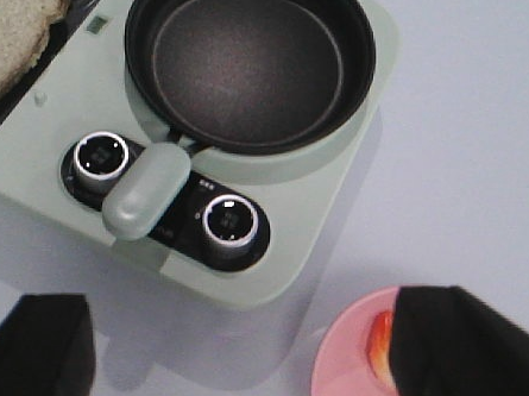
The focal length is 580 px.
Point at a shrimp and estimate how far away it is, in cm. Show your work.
Position in the image: (378, 343)
Opposite edges: (379, 314), (381, 383)
Size in the image = √((381 - 379)² + (383 - 314)²) = 69 px
Actual size ≈ 4.4 cm
Depth = focal length × actual size / size in the image = 580 × 4.4 / 69 = 37.0 cm
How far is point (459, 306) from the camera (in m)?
0.09
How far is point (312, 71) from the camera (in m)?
0.40
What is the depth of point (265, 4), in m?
0.42
